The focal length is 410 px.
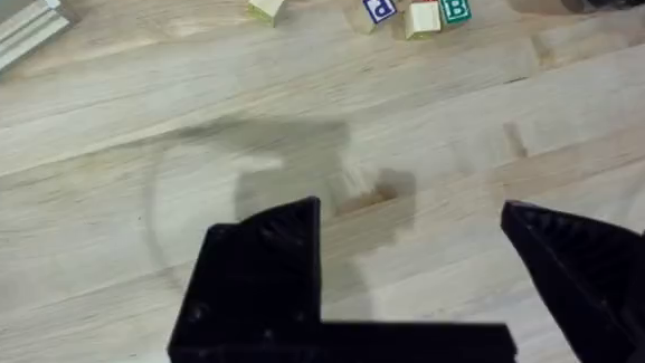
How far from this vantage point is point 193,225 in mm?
434

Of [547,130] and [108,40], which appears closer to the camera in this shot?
[108,40]

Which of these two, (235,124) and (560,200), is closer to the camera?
(235,124)

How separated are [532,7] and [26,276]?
0.630m

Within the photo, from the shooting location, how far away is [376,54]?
0.456 metres

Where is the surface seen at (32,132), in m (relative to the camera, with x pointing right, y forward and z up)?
(-0.296, 0.415, 0.050)

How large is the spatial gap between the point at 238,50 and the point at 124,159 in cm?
16.6

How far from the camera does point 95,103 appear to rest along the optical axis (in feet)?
1.384

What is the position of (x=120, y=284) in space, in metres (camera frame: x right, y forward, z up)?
(-0.211, 0.425, -0.107)

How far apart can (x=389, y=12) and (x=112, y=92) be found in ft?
0.988

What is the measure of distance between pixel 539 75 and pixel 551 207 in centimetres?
15.6

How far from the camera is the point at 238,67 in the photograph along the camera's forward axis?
439 mm

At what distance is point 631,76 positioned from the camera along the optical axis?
0.493 meters

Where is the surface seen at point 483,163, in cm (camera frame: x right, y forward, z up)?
(18.6, 47.1, 2.1)

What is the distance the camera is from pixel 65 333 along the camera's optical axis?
16.50 inches

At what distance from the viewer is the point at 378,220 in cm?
45.7

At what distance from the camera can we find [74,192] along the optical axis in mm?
419

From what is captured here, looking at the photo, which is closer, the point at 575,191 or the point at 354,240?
the point at 354,240

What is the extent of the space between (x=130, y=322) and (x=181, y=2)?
342 mm

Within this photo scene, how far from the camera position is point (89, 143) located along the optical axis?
1.382 ft

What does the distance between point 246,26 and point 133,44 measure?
4.69 inches
